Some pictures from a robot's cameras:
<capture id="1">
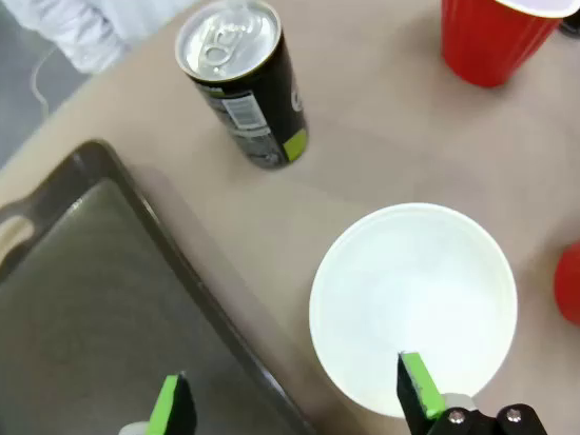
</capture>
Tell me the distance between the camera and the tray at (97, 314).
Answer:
approximately 255 mm
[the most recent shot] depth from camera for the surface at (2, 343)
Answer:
approximately 258 mm
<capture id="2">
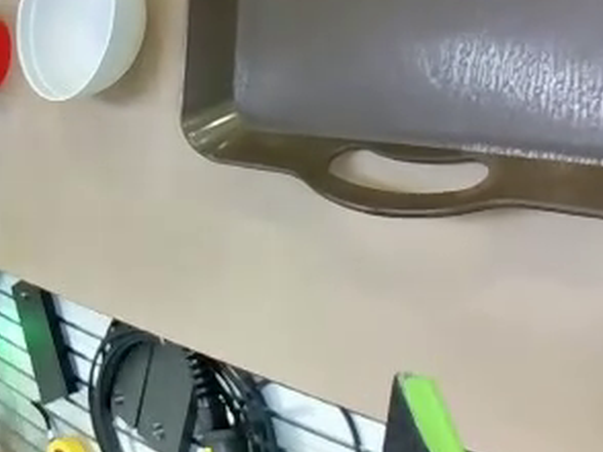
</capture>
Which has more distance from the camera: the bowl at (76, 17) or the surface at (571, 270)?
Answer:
the bowl at (76, 17)
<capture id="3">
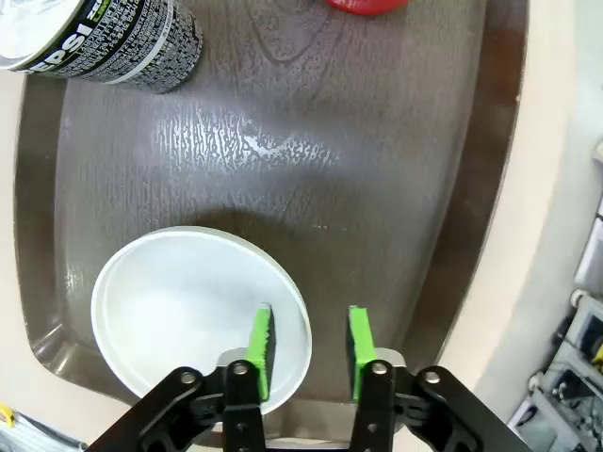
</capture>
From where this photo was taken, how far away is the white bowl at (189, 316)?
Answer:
approximately 188 mm
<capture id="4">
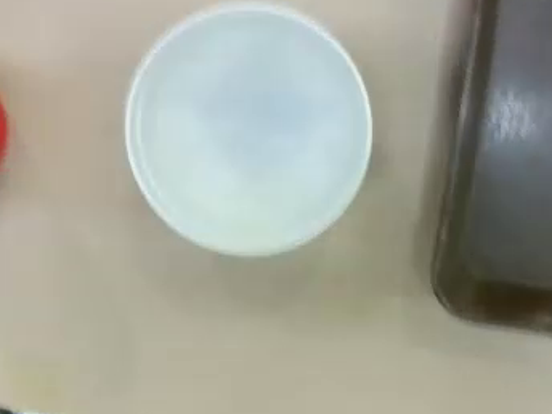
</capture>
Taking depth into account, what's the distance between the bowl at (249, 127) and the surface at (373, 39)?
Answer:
approximately 80 mm
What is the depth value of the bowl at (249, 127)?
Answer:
approximately 306 mm
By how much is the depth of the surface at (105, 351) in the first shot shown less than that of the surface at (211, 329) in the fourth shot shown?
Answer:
88 mm
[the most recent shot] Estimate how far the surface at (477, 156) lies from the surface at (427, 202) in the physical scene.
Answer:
approximately 37 mm
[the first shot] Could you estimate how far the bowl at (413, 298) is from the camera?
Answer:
approximately 224 mm
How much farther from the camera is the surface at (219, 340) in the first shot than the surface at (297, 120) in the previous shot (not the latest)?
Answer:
64 mm
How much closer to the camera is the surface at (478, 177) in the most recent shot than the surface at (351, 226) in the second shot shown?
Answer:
92 mm
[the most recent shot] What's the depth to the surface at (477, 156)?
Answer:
approximately 297 mm
